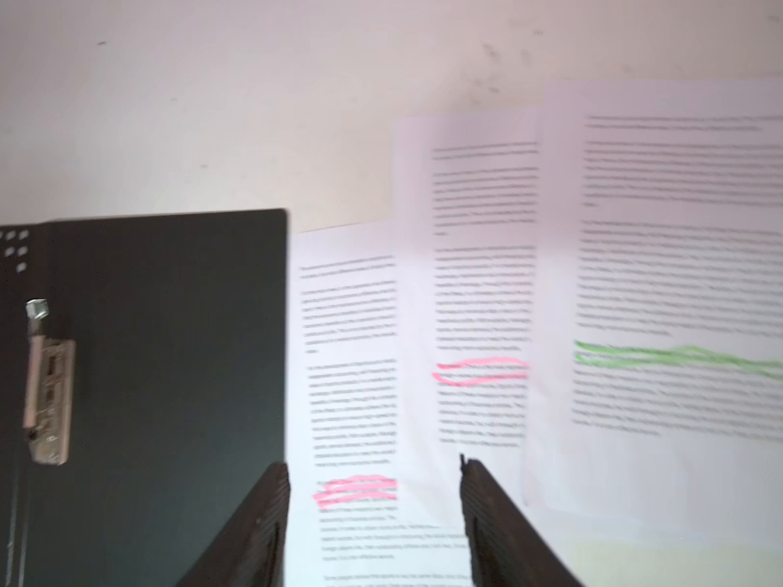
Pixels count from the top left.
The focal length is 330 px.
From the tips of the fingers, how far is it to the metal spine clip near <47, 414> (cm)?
34.7
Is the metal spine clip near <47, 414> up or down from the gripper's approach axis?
down
